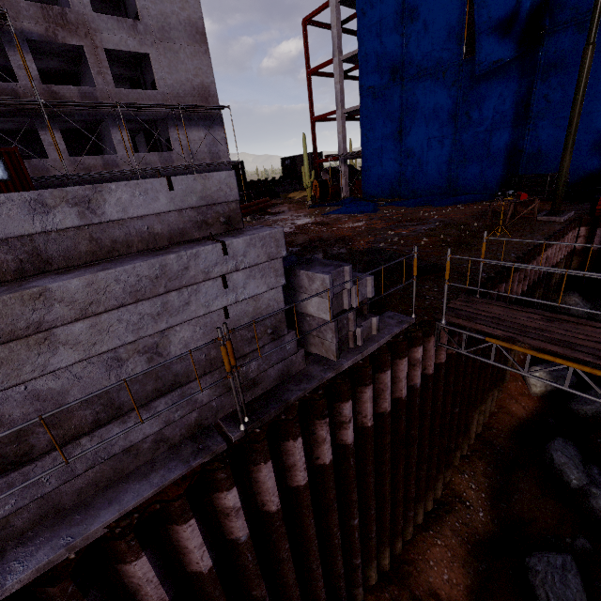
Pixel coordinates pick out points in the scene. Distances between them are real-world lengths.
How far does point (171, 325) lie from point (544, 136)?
21877 mm

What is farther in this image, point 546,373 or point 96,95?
point 96,95

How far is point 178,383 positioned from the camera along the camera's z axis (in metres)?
3.51

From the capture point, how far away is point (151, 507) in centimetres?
301

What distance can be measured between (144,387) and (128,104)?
23.5 metres

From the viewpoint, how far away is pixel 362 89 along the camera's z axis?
23.7 meters

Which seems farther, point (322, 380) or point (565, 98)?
point (565, 98)

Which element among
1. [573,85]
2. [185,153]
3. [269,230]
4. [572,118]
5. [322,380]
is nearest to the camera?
[269,230]

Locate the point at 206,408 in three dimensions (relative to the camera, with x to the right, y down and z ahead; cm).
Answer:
(-120, 138, 381)

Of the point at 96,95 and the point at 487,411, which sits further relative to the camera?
the point at 96,95

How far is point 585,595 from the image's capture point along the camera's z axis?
21.2 ft

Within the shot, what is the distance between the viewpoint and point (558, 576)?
6.36 metres

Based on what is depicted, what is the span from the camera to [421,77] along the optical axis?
2020 cm

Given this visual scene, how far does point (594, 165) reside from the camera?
15.4m

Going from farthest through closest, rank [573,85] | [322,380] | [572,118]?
[573,85] → [572,118] → [322,380]

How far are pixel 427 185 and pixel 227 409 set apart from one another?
2323cm

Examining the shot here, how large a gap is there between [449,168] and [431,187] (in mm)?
1693

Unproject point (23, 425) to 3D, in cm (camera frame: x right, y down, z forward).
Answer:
(-215, 97, 233)

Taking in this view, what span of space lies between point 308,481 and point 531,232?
11.8m

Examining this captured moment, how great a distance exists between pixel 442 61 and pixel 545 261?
16286 mm

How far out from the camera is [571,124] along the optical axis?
11227 millimetres

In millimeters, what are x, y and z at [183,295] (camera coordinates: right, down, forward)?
(-1275, -56, 3277)

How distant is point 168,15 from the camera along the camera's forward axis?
21.3 m
